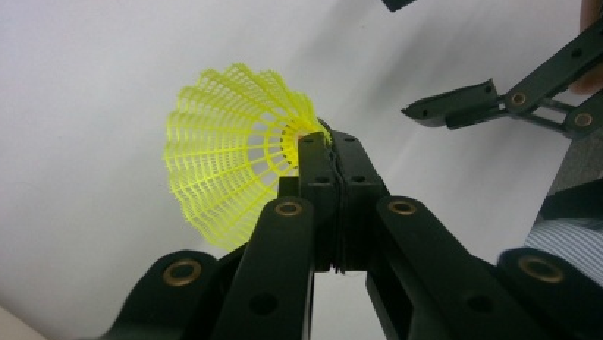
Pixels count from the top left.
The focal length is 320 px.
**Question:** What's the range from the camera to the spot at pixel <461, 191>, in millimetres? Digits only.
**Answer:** 226

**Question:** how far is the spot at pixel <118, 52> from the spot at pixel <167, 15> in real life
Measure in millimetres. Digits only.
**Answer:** 40

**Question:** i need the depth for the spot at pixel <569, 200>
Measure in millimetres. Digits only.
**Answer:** 415

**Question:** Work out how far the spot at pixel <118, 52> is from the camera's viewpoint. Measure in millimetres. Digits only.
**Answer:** 202

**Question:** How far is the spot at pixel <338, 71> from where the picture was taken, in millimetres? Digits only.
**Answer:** 225

